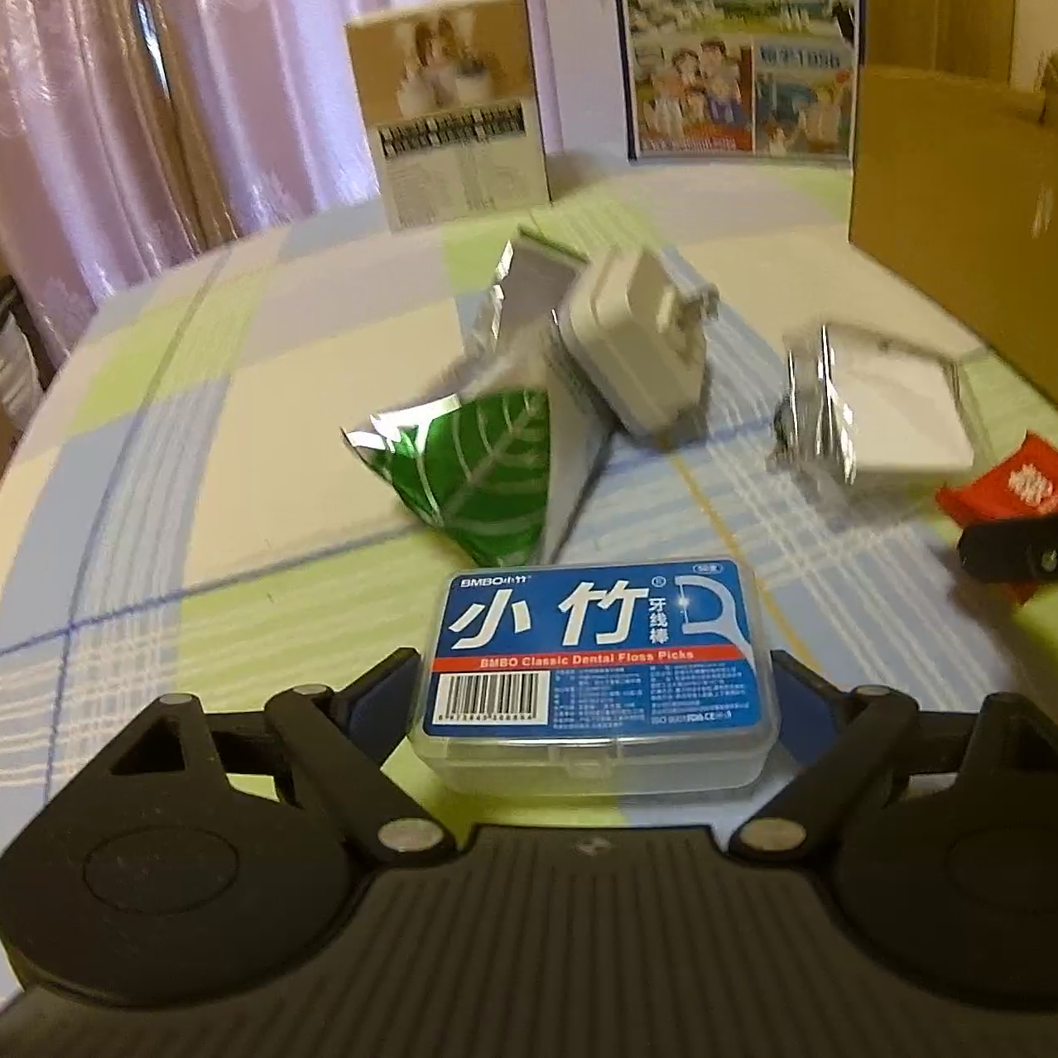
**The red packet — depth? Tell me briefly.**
About 159 millimetres.

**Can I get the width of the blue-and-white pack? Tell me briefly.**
That'd be about 55 millimetres.

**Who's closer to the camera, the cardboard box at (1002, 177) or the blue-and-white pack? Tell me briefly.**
I'd say the blue-and-white pack.

